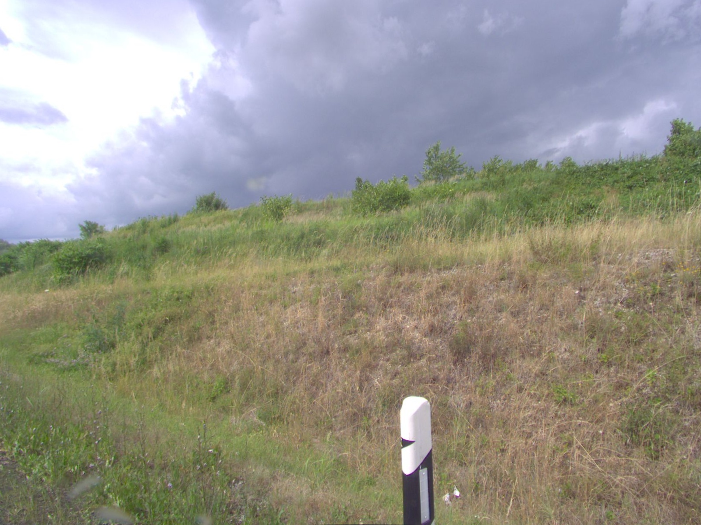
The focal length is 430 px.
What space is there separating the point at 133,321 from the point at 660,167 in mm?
20284

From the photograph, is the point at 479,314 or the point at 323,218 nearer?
the point at 479,314

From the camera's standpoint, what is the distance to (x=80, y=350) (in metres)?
8.96

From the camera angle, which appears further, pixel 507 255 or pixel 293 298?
pixel 293 298

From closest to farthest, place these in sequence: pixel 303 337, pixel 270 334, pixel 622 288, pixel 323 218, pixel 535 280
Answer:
pixel 622 288, pixel 535 280, pixel 303 337, pixel 270 334, pixel 323 218

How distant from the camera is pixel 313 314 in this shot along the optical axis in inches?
302

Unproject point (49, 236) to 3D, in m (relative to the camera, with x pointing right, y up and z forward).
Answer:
(-38.53, 3.15, 56.02)

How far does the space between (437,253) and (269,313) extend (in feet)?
11.4

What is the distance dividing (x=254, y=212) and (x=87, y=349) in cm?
2193

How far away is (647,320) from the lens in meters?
5.00

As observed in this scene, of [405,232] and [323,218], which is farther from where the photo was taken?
[323,218]

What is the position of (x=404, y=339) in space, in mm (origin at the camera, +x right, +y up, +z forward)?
(773, -1063, 6146)

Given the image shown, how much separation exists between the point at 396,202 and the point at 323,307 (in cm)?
1449

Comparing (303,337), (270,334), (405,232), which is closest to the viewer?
(303,337)

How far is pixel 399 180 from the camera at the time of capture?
2205 cm

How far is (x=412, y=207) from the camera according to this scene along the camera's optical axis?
19.6 meters

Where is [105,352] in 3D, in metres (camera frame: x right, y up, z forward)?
(-4.88, -1.73, 8.65)

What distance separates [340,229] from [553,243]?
12.2 meters

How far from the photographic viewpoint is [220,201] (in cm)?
5645

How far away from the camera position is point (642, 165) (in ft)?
62.7

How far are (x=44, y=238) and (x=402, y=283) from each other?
62.7m

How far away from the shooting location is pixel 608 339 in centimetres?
489

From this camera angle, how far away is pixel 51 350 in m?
9.22
